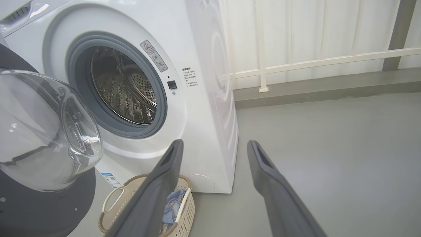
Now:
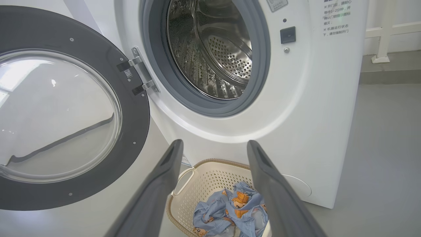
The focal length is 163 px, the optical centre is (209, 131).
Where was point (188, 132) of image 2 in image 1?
[116, 154]
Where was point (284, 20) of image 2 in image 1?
[168, 76]
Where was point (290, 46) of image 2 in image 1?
[175, 90]
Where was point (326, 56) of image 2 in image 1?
[192, 97]
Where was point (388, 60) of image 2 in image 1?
[267, 90]
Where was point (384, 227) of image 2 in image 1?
[262, 198]
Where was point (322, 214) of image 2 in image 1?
[226, 199]
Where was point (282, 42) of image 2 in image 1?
[170, 88]
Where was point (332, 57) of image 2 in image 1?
[194, 97]
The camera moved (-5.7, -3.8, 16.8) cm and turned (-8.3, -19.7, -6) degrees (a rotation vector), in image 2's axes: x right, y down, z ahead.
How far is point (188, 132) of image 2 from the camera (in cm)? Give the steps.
Same point in image 1: (116, 154)
Lens distortion: small
Without the rotation = (116, 154) rotated by (8.3, 19.7, 6) degrees = (180, 123)
Parallax in y = 123 - 132 = -9 px, too small to triangulate
Depth by eye: about 54.8 cm
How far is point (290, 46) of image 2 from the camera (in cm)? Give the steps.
Same point in image 1: (175, 90)
Lens distortion: small
Without the rotation = (175, 90) rotated by (8.3, 19.7, 6) degrees = (237, 63)
Parallax in x = 237 - 290 = -53 px
Pixels from centre = 237 - 209 = 28 px
Depth = (focal length * move right - pixels from centre * move ahead) / parallax = (163 * (-5.7) - 28 * 16.8) / (-53) = (-929.1 - 470.4) / (-53) = -1399.5 / (-53) = 26.4 cm
